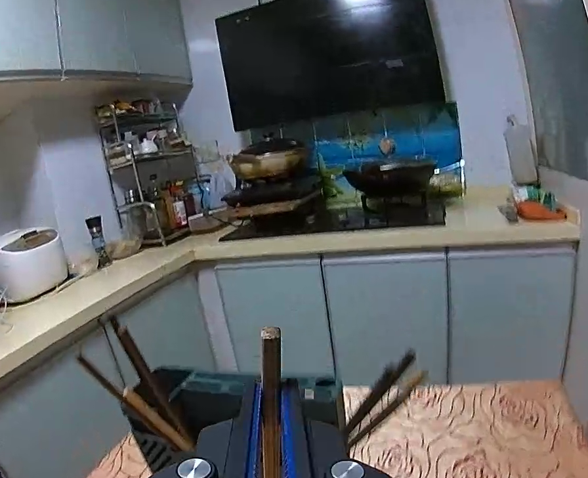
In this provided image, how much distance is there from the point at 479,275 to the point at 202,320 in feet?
2.988

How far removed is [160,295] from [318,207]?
0.746m

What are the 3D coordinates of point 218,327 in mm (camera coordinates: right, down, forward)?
(-263, 307, 1375)

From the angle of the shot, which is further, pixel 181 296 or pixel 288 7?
pixel 288 7

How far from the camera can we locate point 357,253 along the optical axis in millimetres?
1144

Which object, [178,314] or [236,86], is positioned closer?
[178,314]

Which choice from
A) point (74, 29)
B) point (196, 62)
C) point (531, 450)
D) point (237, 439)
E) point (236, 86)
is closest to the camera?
point (237, 439)

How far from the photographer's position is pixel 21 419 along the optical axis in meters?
0.654

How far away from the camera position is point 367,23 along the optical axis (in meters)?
1.351

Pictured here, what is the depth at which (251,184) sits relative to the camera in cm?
145.1

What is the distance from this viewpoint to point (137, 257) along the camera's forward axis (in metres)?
1.352

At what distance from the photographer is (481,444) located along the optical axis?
411 mm

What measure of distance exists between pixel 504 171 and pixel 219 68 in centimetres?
128.7

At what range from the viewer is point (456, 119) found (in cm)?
144.9

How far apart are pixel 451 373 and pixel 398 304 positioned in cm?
28.3

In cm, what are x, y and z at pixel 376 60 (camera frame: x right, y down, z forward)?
(30.8, -66.9, 138.4)

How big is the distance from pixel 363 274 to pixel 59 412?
88.7 centimetres

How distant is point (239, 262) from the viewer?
1.279 meters

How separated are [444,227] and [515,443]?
2.470 feet

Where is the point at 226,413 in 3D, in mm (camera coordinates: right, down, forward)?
(-63, 163, 351)

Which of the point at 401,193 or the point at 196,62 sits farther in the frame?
the point at 196,62

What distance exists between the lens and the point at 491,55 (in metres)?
1.329

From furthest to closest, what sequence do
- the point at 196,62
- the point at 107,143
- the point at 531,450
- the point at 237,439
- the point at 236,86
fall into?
1. the point at 196,62
2. the point at 236,86
3. the point at 107,143
4. the point at 531,450
5. the point at 237,439
